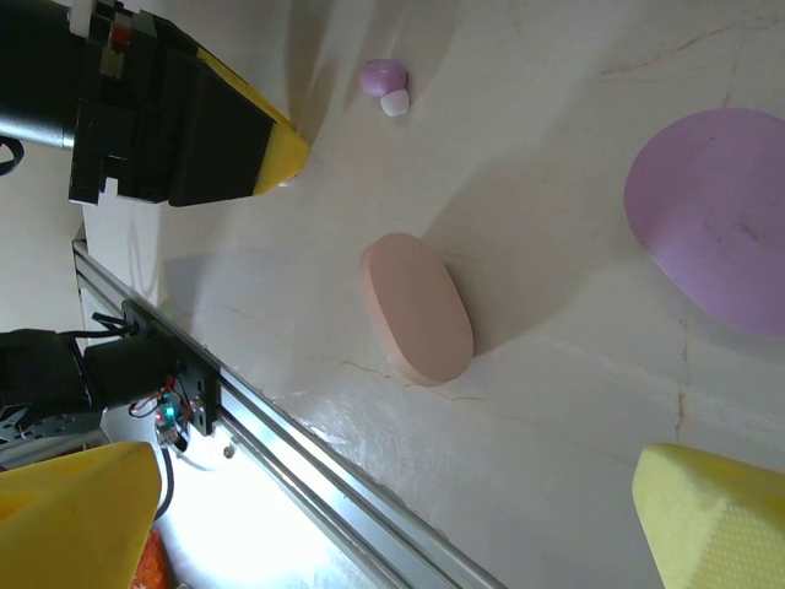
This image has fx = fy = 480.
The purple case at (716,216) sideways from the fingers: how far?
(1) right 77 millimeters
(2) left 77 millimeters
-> 1
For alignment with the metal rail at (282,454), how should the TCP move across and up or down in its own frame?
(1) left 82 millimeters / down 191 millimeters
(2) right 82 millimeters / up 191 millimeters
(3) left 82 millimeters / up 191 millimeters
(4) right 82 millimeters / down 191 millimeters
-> 1
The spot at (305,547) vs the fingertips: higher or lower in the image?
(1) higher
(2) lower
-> 2
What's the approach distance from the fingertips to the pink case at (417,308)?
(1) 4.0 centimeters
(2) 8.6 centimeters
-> 2
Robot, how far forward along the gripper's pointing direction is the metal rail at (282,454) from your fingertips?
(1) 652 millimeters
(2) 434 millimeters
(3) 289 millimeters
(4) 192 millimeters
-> 4
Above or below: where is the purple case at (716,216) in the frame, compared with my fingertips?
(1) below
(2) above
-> 2
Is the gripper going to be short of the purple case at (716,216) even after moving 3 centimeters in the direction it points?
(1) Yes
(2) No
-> 1
